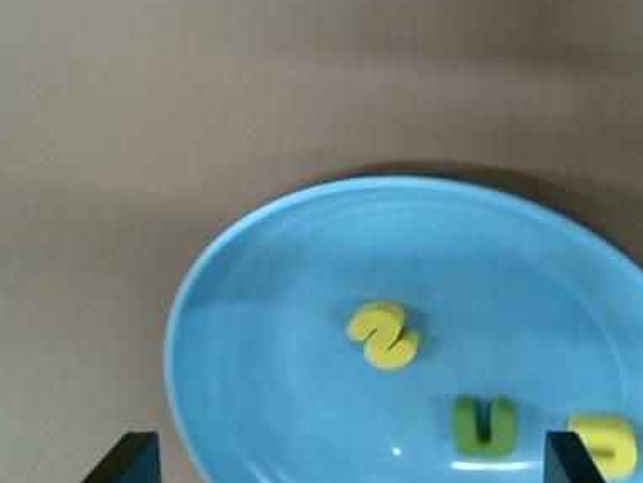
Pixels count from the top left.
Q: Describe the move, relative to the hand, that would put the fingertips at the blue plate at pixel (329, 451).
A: 1.8 cm left, 5.2 cm down and 10.2 cm forward to get there.
